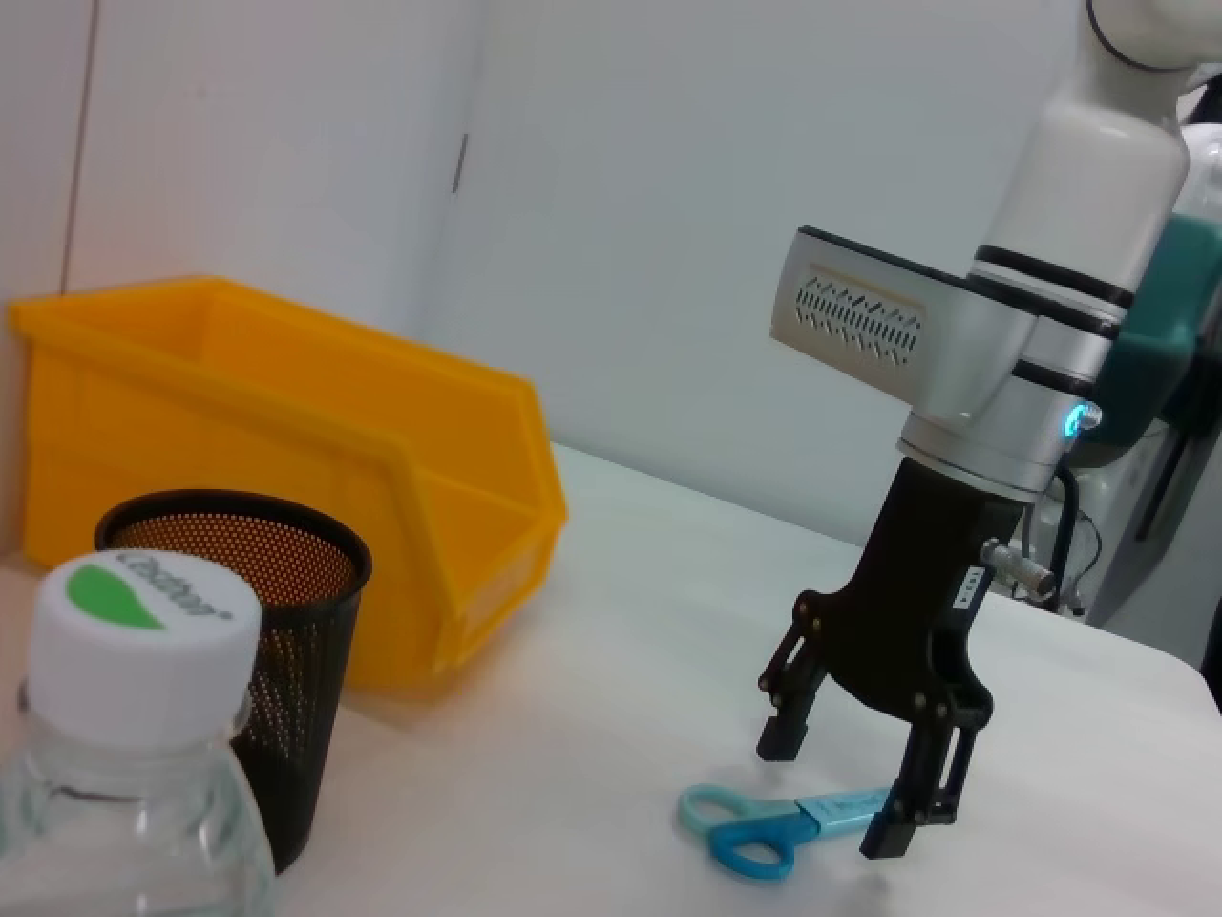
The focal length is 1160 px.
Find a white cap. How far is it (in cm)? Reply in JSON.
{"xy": [146, 635], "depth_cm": 16.7}
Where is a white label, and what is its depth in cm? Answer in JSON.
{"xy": [974, 577], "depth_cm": 42.2}
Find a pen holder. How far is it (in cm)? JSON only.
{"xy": [302, 562], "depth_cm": 40.5}
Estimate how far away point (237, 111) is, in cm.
58.6
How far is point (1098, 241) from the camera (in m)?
0.396
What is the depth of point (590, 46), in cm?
82.4
